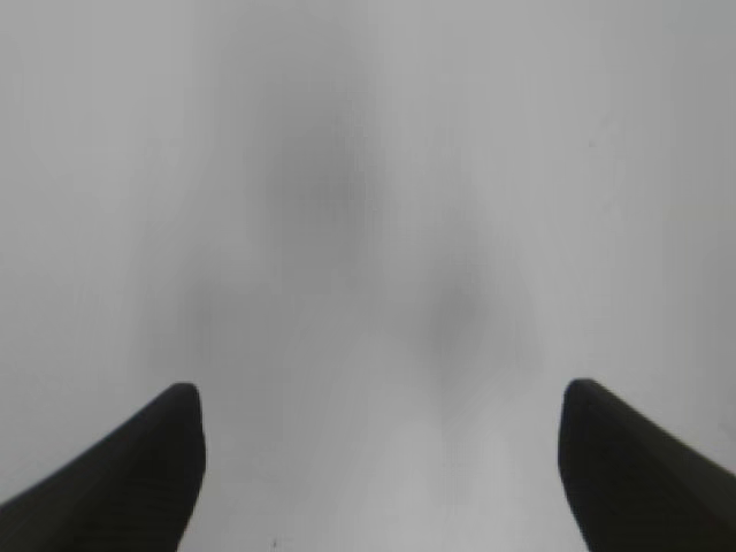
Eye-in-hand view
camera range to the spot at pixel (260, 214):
27.1 cm
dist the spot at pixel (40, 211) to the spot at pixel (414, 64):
19.6 cm
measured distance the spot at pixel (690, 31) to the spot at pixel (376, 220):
17.7 cm
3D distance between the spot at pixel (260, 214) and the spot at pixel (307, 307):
5.1 cm
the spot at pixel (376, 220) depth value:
26.7 cm
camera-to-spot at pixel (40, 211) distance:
27.8 cm
